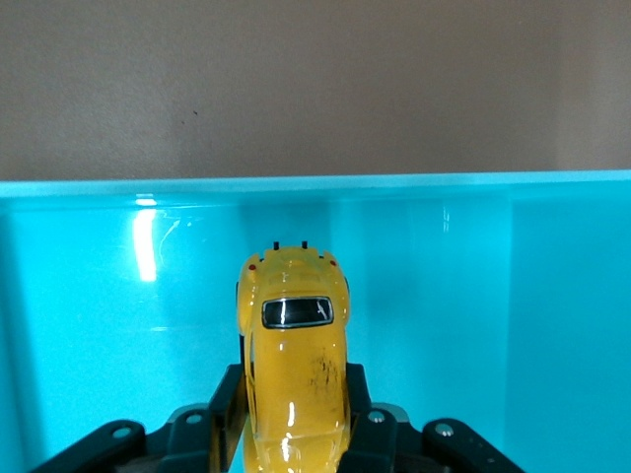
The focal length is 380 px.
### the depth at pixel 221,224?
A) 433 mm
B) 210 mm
B) 210 mm

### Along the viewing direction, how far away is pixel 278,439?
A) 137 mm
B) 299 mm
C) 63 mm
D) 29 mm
A) 137 mm

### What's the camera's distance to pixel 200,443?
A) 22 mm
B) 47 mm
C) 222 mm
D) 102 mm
D) 102 mm

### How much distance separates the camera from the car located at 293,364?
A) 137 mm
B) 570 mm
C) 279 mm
A) 137 mm

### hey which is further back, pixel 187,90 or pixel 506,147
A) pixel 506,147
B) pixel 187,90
A) pixel 506,147

